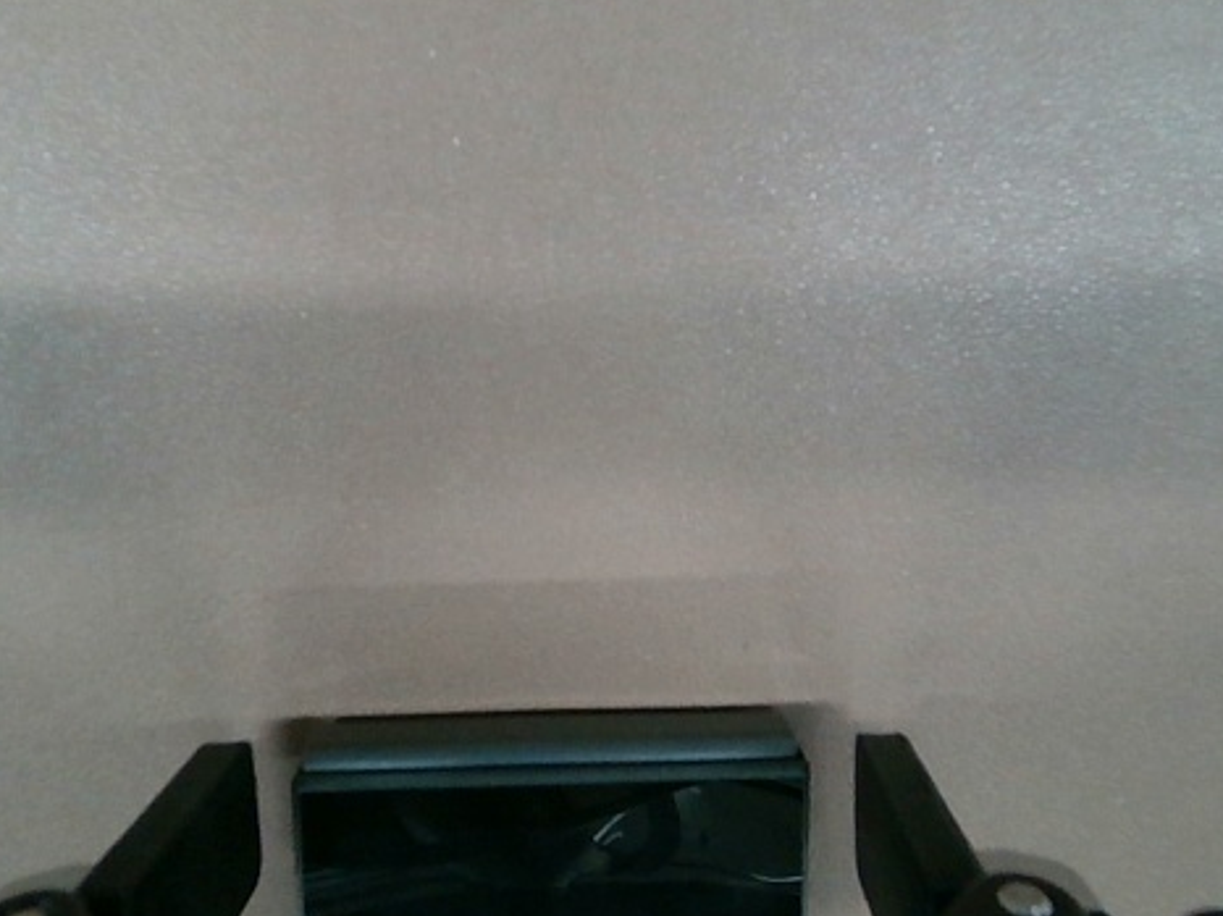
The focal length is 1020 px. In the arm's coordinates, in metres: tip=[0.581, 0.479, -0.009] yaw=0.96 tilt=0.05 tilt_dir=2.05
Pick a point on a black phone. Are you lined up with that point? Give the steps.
Black phone: at (552, 856)
Going straight down, the gripper lands at: (556, 757)
Gap right in the image ~ 0.000 m
Gap up in the image ~ -0.004 m
Image right, in the arm's axes = (cos(yaw), sin(yaw)) = (cos(0.96), sin(0.96)) = (0.574, 0.819)
Image up, in the arm's axes = (-sin(yaw), cos(yaw)) = (-0.819, 0.574)
Move = gap right * image right + gap up * image up = 0.000 * (0.574, 0.819) + (-0.004) * (-0.819, 0.574) = (0.003, -0.002) m
Target = tip + move = (0.581, 0.479) + (0.003, -0.002) = (0.584, 0.477) m
Distance to move = sqrt(0.003**2 + (-0.002)**2) = 0.004 m
Lined up (within 0.02 m)? 0.004 < 0.02, so yes
